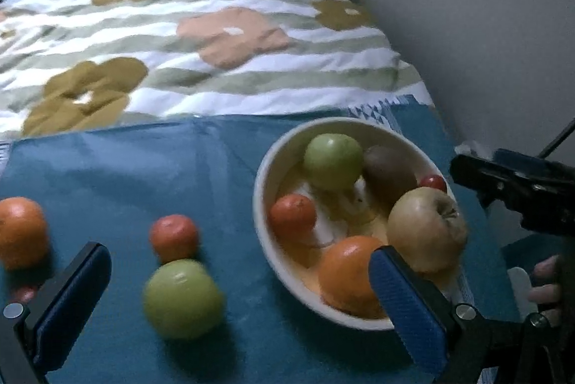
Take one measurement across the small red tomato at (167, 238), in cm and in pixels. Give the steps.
Physical size ~ 3.6 cm
Edge pixels: (150, 243), (198, 232)
Size in pixels = sqrt((198 - 150)**2 + (243 - 232)**2) = 49 px
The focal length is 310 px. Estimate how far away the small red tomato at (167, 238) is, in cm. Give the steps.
Distance from the camera = focal length * physical size / size in pixels = 310 * 3.6 / 49 = 22.8 cm
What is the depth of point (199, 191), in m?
0.270
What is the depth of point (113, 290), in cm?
20.9
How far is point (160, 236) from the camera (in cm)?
21.2
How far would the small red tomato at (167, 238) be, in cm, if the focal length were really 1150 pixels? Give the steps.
Distance from the camera = focal length * physical size / size in pixels = 1150 * 3.6 / 49 = 84.5 cm
